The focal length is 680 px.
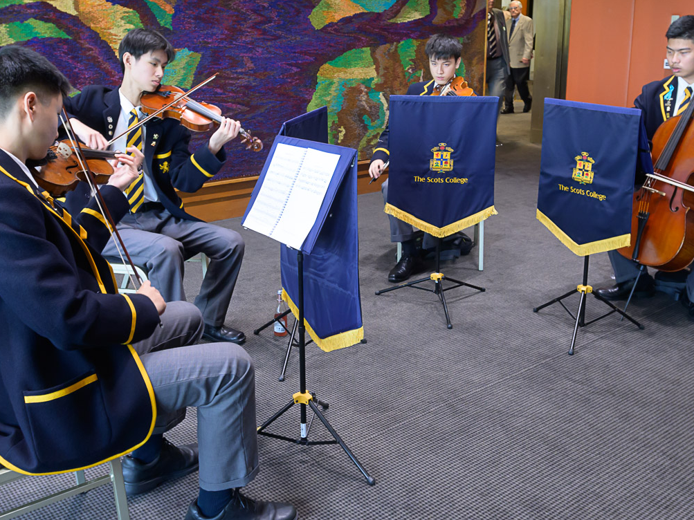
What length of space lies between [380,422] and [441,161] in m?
1.37

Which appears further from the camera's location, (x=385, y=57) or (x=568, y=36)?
(x=568, y=36)

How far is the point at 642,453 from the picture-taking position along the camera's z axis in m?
2.18

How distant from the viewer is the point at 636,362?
9.04 feet

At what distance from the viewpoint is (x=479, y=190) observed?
3262 millimetres

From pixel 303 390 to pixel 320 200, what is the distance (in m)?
0.67

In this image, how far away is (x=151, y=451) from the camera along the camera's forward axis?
6.70 feet

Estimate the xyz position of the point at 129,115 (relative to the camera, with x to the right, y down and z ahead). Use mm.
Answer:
(-911, -606, 2867)

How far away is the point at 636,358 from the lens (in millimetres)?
2787

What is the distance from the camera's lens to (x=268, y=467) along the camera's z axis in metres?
2.15

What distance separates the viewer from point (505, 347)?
2.91 metres

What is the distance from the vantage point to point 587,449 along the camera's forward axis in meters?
2.20

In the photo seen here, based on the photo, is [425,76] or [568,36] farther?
[568,36]

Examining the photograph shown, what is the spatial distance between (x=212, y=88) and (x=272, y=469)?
308 cm

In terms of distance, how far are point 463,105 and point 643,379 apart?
1409 mm

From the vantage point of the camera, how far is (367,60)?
521cm

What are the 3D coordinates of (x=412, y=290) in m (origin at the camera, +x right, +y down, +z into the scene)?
(0.34, 0.16, 3.57)

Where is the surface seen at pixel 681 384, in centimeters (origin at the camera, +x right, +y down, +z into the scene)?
(127, 47, 258)

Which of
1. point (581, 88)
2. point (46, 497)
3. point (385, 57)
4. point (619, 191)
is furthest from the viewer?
point (581, 88)

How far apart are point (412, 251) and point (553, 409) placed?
152 centimetres

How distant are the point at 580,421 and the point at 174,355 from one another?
1.46m

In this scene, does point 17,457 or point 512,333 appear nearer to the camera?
point 17,457

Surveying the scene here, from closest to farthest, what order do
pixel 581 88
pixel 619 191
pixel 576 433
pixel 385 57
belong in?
pixel 576 433 < pixel 619 191 < pixel 385 57 < pixel 581 88
